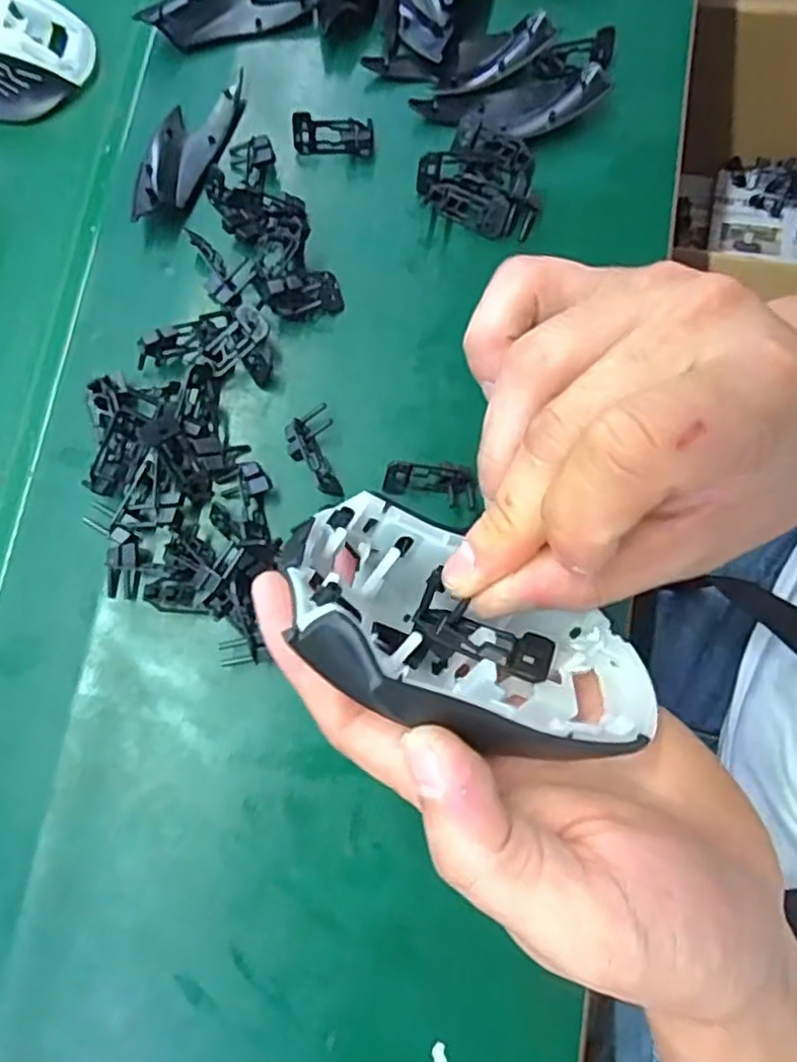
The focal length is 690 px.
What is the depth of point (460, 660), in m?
0.183
